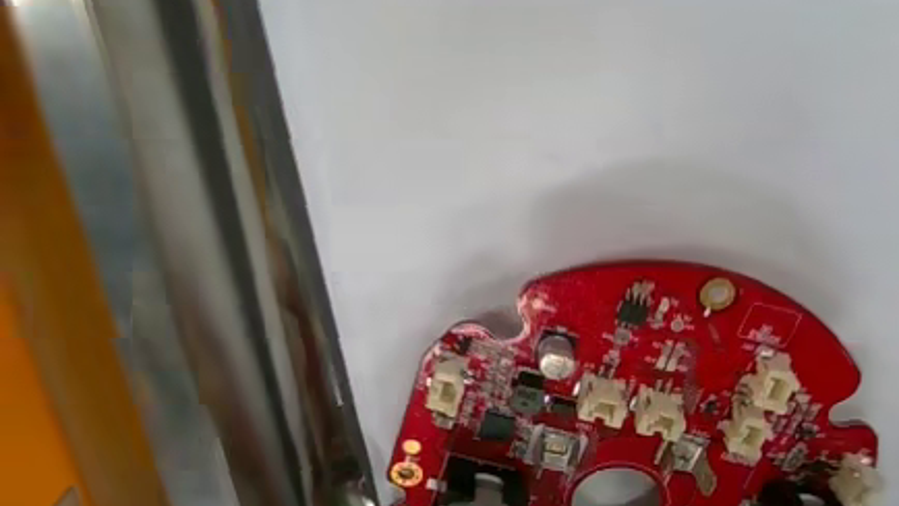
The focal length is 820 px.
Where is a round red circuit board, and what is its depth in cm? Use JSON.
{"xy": [632, 438], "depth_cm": 15.5}
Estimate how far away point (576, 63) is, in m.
0.15
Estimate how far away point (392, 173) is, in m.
0.15
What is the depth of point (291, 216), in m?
0.15
